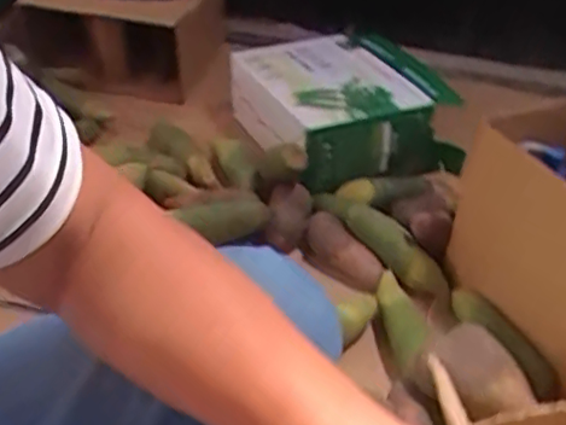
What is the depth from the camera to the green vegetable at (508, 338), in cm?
96.3
